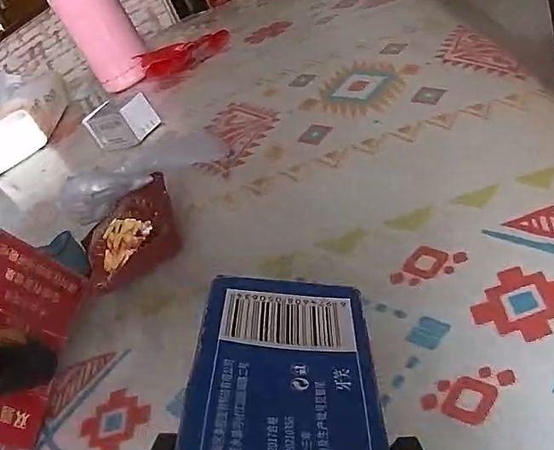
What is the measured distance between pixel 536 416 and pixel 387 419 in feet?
0.157

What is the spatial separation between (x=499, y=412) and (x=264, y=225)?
15.2 centimetres

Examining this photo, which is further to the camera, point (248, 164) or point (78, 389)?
point (248, 164)

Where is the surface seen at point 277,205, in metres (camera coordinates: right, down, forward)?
(0.000, -0.010, 0.271)

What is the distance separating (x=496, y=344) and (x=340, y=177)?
131 mm

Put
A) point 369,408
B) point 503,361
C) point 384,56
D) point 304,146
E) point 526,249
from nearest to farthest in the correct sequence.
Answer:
point 369,408 < point 503,361 < point 526,249 < point 304,146 < point 384,56

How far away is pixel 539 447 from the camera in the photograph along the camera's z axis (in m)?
0.127

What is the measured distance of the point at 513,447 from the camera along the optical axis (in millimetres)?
131

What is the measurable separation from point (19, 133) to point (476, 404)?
0.559m

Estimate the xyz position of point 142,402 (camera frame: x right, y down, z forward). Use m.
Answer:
(-0.057, 0.073, 0.204)

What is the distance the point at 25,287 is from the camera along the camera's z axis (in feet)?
0.698

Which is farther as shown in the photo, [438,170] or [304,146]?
[304,146]

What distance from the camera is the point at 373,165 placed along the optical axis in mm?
264

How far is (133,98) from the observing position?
413mm

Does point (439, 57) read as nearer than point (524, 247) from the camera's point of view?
No

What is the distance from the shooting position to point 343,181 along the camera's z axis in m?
0.264

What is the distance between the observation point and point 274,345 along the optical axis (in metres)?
0.117

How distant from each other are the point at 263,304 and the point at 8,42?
1.143m

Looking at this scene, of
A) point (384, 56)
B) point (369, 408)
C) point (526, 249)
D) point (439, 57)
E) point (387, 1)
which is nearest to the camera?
point (369, 408)

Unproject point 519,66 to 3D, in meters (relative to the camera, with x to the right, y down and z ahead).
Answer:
(0.147, -0.103, 0.288)

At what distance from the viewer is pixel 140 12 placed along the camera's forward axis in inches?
38.64

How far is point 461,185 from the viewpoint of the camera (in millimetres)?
226

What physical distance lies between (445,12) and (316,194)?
0.241 meters
